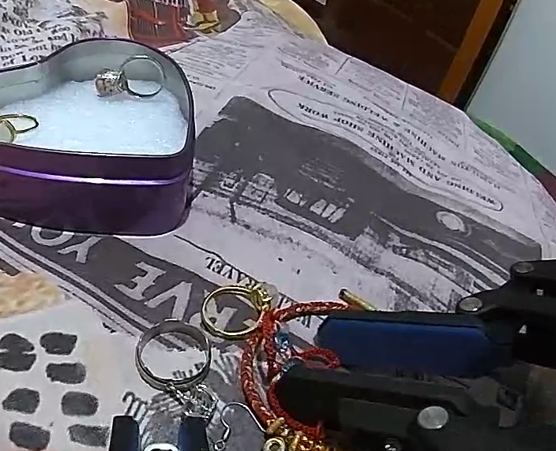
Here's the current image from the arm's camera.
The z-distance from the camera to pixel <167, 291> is 6 inches.
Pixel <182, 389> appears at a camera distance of 5 inches.
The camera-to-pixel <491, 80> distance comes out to 44 inches.
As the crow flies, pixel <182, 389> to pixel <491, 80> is 49 inches.
